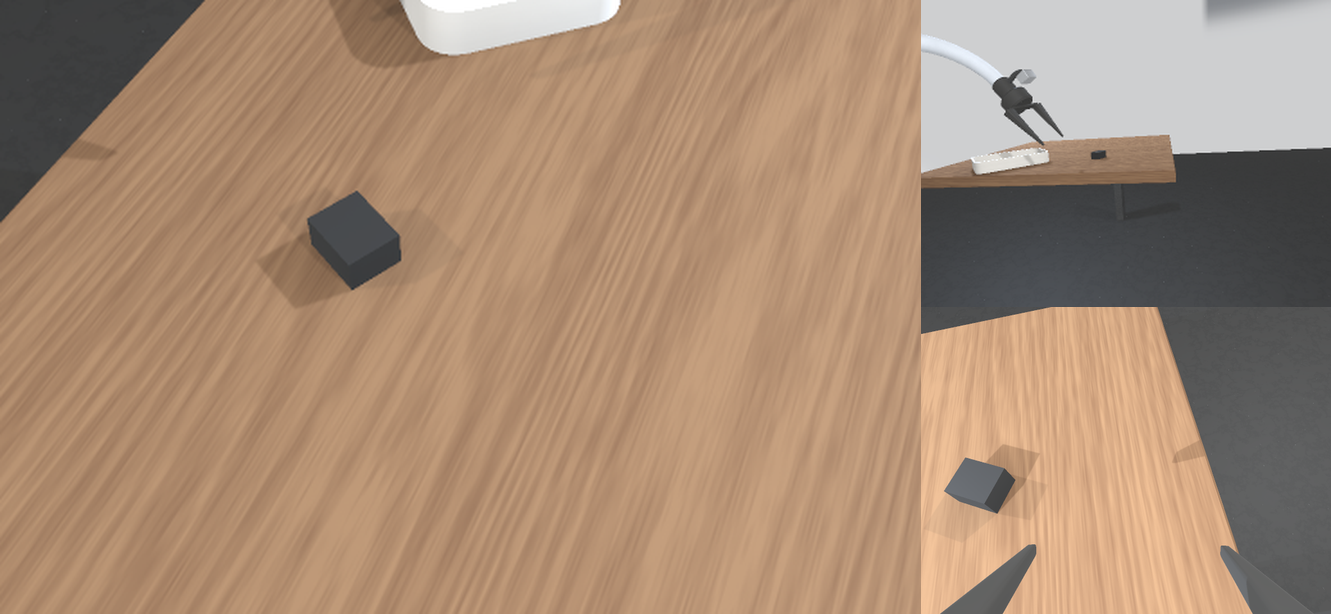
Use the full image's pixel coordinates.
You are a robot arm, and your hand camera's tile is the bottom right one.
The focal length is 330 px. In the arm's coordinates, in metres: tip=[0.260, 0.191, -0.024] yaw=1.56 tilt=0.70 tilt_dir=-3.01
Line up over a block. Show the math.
Block: at (980, 484)
Spot straight below the gripper: (1140, 577)
Error right in the picture ≈ -0.121 m
Error up in the picture ≈ 0.066 m
Picture right, in the arm's axes = (cos(yaw), sin(yaw)) = (cos(1.56), sin(1.56)) = (0.011, 1.000)
Picture up, in the arm's axes = (-sin(yaw), cos(yaw)) = (-1.000, 0.011)
Move = error right × picture right + error up × picture up = -0.121 × (0.011, 1.000) + 0.066 × (-1.000, 0.011) = (-0.067, -0.120) m
New position = tip + move = (0.260, 0.191) + (-0.067, -0.120) = (0.193, 0.071) m
Length of the move = √((-0.067)² + (-0.120)²) = 0.137 m
Lined up to begin with (within 0.02 m)? 0.137 ≥ 0.02, so no
